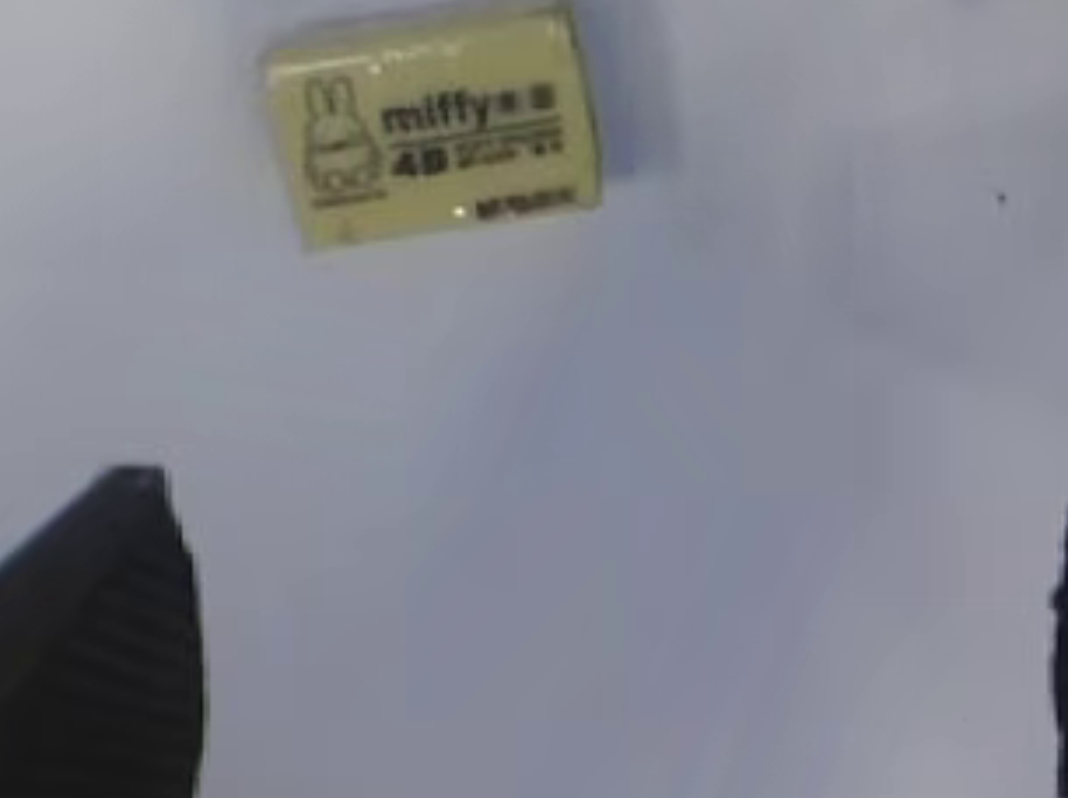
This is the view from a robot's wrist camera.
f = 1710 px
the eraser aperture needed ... 2.3 cm
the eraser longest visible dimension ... 3.3 cm
